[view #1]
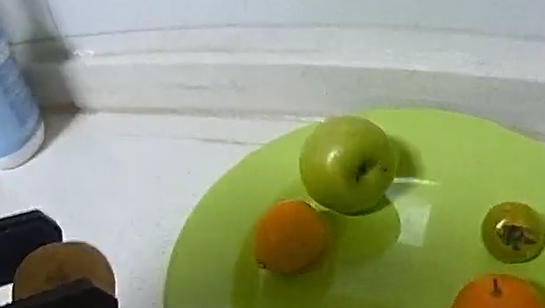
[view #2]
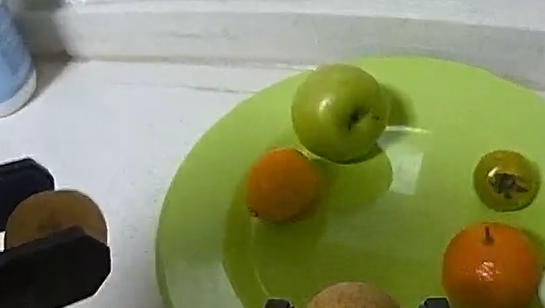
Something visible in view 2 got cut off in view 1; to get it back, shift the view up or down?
down
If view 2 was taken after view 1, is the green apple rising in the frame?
yes
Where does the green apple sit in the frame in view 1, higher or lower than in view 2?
lower
